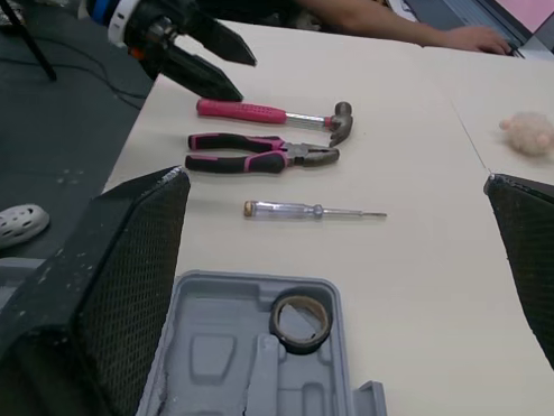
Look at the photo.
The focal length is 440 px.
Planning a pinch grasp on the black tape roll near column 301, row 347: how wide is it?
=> ~4.1 cm
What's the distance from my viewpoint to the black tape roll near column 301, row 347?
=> ~28.2 cm
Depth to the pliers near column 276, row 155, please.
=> ~42.9 cm
